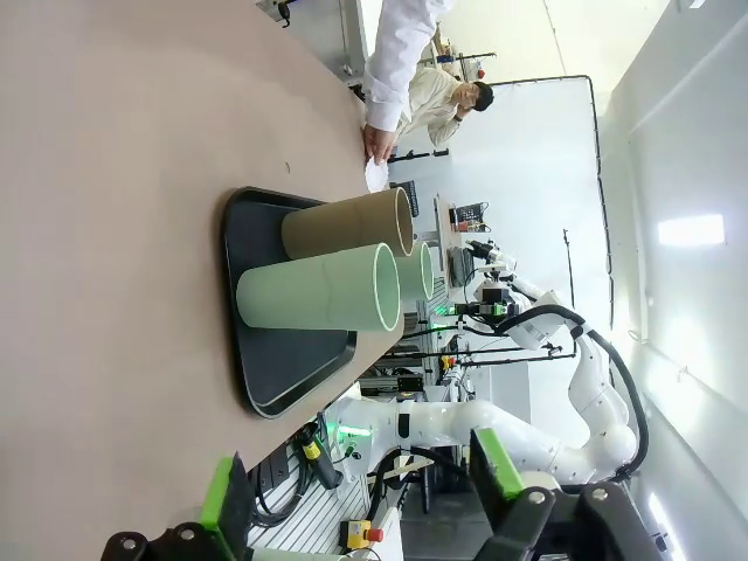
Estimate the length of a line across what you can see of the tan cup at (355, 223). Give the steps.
Physical size ≈ 16.9 cm
Opposite edges: (281, 225), (411, 222)
Size in the image = √((411 - 281)² + (225 - 222)²) = 130 px
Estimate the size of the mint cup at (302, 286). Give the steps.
Physical size ≈ 17.2 cm
Opposite edges: (237, 286), (399, 286)
Size in the image = 399 - 237 = 162 px
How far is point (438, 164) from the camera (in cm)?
343.0
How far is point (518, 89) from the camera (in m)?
3.114
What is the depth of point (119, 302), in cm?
28.8
